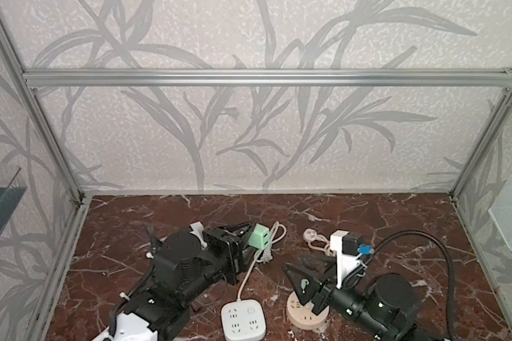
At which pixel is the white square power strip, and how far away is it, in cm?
(244, 321), 93.5 cm
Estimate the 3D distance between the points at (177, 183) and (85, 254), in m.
0.347
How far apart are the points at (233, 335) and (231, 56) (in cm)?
65.8
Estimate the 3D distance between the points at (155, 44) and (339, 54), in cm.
43.3
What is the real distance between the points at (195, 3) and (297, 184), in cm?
59.7
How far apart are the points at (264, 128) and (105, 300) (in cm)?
62.4
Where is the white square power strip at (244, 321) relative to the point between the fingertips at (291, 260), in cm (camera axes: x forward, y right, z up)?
19.2, -9.1, -15.9
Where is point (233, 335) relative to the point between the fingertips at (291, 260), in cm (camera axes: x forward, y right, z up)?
17.2, -11.5, -18.8
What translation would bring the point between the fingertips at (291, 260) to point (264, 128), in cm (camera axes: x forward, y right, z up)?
37.5, -3.6, 33.9
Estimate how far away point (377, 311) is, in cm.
60.5
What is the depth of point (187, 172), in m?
1.225
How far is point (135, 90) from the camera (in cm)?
101.5
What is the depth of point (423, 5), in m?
0.868
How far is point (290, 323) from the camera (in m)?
0.959
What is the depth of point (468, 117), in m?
1.080
